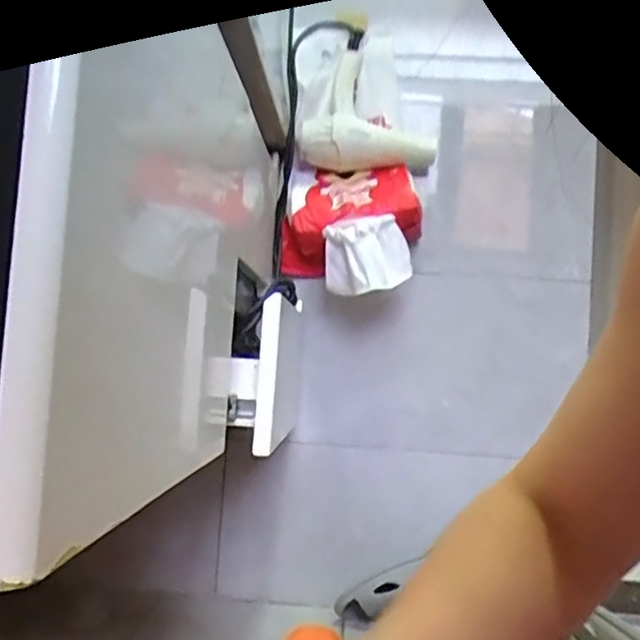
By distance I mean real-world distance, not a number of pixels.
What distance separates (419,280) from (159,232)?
1.470 ft

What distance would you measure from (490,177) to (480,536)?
0.900 metres

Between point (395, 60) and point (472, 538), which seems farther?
point (395, 60)

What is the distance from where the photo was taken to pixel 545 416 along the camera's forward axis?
106.3 centimetres

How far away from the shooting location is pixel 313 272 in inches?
41.49

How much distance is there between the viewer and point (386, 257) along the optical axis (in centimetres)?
98.5

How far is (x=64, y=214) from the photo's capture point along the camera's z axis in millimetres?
300

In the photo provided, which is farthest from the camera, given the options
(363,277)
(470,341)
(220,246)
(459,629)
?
(220,246)

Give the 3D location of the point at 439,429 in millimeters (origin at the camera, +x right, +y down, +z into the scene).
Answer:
(201, 184, 1055)

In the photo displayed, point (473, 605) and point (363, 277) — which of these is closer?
point (473, 605)

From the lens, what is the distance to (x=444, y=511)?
1.026 m

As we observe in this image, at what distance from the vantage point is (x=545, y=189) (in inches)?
43.84

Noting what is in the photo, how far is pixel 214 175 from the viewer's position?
1.236m

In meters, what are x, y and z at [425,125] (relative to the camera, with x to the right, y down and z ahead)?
(0.194, -0.355, 1.143)

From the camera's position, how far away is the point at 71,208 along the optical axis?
0.313 m

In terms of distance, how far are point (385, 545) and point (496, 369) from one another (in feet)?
1.140

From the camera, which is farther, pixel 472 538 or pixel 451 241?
pixel 451 241

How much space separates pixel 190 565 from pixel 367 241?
617mm

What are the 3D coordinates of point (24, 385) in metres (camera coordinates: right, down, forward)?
(-0.138, 0.030, 0.291)

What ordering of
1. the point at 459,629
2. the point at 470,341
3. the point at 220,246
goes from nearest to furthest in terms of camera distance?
1. the point at 459,629
2. the point at 470,341
3. the point at 220,246

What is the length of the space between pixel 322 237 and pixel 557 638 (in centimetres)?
77.9

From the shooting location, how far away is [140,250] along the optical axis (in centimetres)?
92.0

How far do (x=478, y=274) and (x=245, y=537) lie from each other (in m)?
0.594
